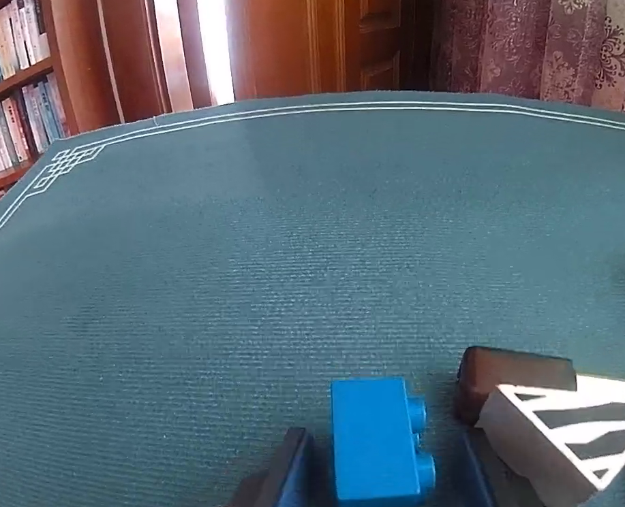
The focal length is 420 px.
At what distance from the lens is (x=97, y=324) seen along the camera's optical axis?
0.572ft

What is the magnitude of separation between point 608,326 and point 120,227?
26.0 cm

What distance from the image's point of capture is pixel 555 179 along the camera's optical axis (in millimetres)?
229

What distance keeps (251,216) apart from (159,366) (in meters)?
0.10

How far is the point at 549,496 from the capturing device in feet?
0.28

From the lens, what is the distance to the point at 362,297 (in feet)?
0.55

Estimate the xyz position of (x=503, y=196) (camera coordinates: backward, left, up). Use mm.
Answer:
(-216, -104, 35)

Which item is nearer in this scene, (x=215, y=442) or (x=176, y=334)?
(x=215, y=442)

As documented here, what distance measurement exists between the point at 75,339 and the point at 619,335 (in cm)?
23.7

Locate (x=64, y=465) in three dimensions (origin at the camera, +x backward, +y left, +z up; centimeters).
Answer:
(-12.1, 9.7, -7.1)

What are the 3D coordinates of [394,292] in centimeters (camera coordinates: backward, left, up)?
(-16.6, -3.3, -1.6)

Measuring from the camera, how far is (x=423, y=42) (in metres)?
0.82

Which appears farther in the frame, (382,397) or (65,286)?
(65,286)

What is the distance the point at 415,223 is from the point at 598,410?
0.13 meters

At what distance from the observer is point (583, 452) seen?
77 millimetres

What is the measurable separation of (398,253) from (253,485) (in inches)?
4.94

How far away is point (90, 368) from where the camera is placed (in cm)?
15.5

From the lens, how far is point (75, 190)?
295 millimetres

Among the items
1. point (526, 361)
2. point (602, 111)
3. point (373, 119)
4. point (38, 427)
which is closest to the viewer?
point (526, 361)

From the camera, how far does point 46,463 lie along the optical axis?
12.2cm

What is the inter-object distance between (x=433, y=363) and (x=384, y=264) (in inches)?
2.15

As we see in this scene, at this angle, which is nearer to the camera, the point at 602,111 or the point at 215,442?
the point at 215,442

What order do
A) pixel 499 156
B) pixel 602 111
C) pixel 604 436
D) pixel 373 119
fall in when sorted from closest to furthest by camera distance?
pixel 604 436, pixel 499 156, pixel 373 119, pixel 602 111
